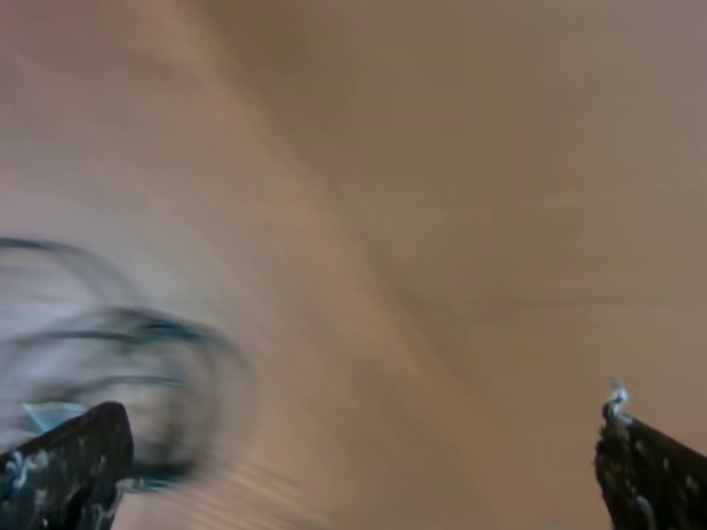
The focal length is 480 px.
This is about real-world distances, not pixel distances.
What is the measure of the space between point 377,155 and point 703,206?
27.5cm

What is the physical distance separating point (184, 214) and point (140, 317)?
0.094 m

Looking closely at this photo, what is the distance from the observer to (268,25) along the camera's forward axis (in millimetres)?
425

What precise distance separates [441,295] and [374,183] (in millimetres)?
169

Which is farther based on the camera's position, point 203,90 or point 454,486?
point 454,486

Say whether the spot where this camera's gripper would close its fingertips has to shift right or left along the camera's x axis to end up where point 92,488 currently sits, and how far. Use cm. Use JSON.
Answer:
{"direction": "left", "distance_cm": 4.8}

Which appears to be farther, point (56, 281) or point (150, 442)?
point (150, 442)

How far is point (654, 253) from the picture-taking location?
0.389 metres

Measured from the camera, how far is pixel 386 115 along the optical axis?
43.0 cm

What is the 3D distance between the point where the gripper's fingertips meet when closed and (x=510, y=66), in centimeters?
32.4

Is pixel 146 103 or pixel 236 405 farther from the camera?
pixel 236 405

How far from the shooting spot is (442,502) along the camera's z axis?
2.036 feet

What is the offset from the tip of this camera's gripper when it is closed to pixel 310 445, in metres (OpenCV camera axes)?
(-0.046, 0.149, 0.392)

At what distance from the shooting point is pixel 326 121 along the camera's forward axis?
472mm

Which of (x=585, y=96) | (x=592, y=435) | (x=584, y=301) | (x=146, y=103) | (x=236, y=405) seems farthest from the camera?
(x=592, y=435)

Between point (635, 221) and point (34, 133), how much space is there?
46.0cm

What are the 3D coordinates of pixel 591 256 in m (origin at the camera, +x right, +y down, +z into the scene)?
(0.216, -0.007, 0.425)

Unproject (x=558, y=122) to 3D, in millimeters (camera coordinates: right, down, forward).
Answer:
(154, -106, 352)

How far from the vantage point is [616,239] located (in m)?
0.399

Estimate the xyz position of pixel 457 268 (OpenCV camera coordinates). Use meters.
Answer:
(0.116, 0.004, 0.529)

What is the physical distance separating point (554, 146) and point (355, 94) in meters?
0.178

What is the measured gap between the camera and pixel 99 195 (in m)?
0.372

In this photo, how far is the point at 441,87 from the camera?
0.383 m

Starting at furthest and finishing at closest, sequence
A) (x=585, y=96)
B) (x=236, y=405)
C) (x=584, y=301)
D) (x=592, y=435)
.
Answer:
(x=592, y=435)
(x=584, y=301)
(x=236, y=405)
(x=585, y=96)

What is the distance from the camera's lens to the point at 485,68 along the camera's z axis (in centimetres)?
35.2

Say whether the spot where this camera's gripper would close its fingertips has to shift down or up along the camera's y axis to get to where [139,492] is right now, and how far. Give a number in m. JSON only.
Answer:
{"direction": "down", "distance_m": 0.142}

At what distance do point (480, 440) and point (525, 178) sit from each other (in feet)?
1.451
